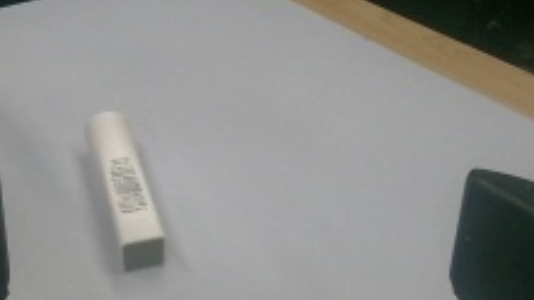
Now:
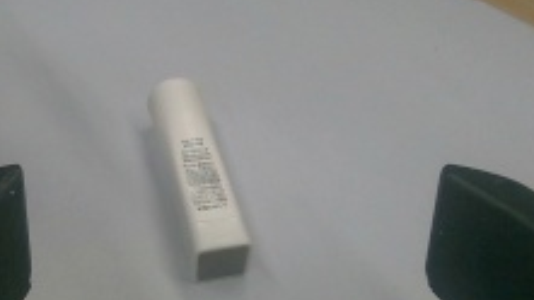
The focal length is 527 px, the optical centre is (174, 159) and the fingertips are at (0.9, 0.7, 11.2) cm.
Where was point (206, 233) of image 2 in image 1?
[129, 230]
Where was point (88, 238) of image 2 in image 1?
[34, 243]
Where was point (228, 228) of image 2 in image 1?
[147, 226]
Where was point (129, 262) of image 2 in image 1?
[68, 260]
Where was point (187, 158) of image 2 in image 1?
[115, 173]
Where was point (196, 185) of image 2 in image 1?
[122, 194]
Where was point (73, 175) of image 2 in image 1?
[21, 194]
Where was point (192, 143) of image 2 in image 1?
[119, 162]
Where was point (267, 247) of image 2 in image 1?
[182, 243]
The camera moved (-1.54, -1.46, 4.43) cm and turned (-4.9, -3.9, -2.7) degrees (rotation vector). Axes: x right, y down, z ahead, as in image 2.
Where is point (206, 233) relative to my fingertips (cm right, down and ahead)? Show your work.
In image 1: (129, 230)
Lens distortion: small
Without the rotation = (129, 230) rotated by (4.9, 3.9, 2.7) degrees = (163, 183)
Disparity in y = 183 - 233 = -50 px
Pixels from centre = 183 - 159 = 24 px
Depth = (focal length * move down - pixels from centre * move ahead) / disparity = (527 * (-1.46) - 24 * 4.43) / (-50) = (-769.42 - 106.32) / (-50) = -875.74 / (-50) = 17.5 cm
Right of the camera = (x - centre x) * depth / focal length = (206 - 174) * 17.5 / 527 = 1.1 cm
Down from the camera = (y - centre y) * depth / focal length = (233 - 159) * 17.5 / 527 = 2.5 cm
From the fingertips = (right, down, depth) - fingertips = (1.1, 2.5, 17.5) - (0.9, 0.7, 11.2) = (0.2, 1.8, 6.3) cm
Between the fingers? no
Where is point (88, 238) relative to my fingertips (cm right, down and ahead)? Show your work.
In image 1: (34, 243)
Lens distortion: small
Without the rotation = (34, 243) rotated by (4.9, 3.9, 2.7) degrees = (70, 191)
Disparity in y = 191 - 238 = -47 px
Pixels from centre = 191 - 159 = 32 px
Depth = (focal length * move down - pixels from centre * move ahead) / disparity = (527 * (-1.46) - 32 * 4.43) / (-47) = (-769.42 - 141.76) / (-47) = -911.18 / (-47) = 19.4 cm
Right of the camera = (x - centre x) * depth / focal length = (88 - 174) * 19.4 / 527 = -3.2 cm
Down from the camera = (y - centre y) * depth / focal length = (238 - 159) * 19.4 / 527 = 2.9 cm
From the fingertips = (right, down, depth) - fingertips = (-3.2, 2.9, 19.4) - (0.9, 0.7, 11.2) = (-4.1, 2.2, 8.2) cm
Between the fingers? no
